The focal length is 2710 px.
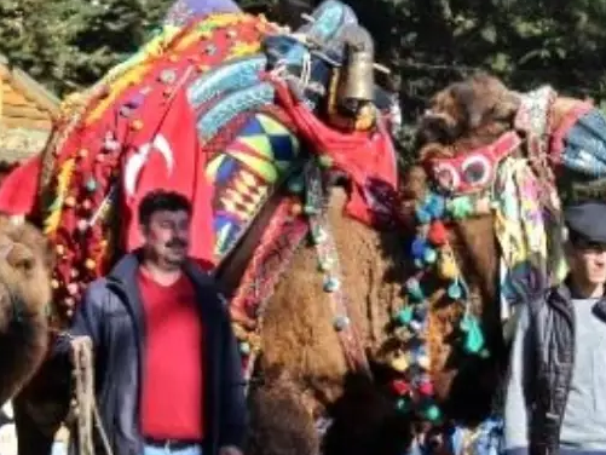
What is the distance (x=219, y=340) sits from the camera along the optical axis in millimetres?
9838

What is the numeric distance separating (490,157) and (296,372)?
113 centimetres

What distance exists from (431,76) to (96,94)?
83.5 feet

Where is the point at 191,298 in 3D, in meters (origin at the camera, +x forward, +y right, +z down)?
(9.90, -0.41, 0.26)

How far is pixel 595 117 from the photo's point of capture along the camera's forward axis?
35.8 feet

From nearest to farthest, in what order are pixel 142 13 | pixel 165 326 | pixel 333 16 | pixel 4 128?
1. pixel 165 326
2. pixel 333 16
3. pixel 4 128
4. pixel 142 13

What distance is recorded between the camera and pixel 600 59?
1444 inches

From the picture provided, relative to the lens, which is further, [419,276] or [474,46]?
[474,46]

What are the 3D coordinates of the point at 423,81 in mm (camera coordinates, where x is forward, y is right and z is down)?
(37522, 1665, -2009)

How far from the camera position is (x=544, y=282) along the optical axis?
34.3 feet

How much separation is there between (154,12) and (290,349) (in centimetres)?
2270

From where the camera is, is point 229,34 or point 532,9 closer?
point 229,34

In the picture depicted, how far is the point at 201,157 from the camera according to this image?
36.9 feet

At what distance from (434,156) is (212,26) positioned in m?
1.99

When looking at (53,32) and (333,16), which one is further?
(53,32)

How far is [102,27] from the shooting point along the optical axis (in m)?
33.2

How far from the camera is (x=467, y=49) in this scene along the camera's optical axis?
122 feet

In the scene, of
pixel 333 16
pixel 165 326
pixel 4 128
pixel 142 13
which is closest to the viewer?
pixel 165 326

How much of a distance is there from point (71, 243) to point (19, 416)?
137 centimetres

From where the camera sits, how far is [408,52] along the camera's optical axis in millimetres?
37538

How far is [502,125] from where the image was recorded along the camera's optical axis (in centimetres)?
1071

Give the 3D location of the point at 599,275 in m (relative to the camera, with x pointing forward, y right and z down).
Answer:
(10.27, 1.11, 0.18)

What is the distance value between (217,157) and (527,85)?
84.4ft
